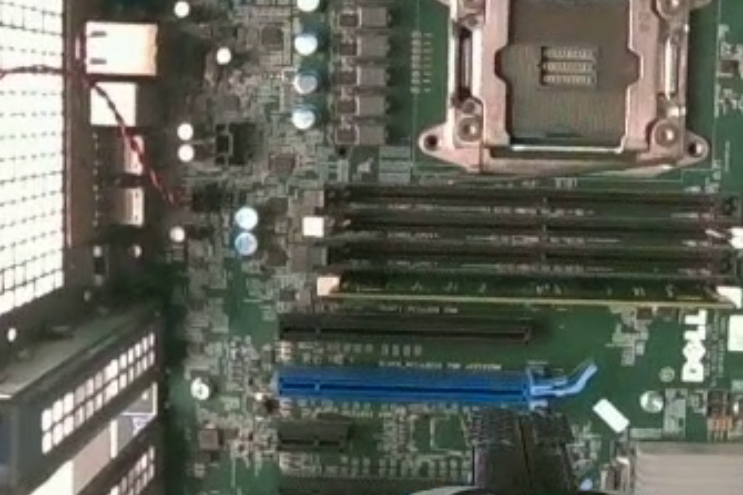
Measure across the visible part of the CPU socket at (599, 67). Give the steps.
True size ≈ 8.4 cm
Endpoints: (449, 64), (686, 70)
Apparent size = √((686 - 449)² + (70 - 64)²) = 237 px
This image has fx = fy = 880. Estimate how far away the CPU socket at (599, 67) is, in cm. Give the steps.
Depth = focal length × true size / apparent size = 880 × 8.4 / 237 = 31.2 cm
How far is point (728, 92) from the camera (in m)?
0.32
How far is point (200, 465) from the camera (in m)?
0.32
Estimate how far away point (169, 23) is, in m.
0.31
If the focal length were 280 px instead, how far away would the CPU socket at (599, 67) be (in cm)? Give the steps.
Depth = focal length × true size / apparent size = 280 × 8.4 / 237 = 9.9 cm
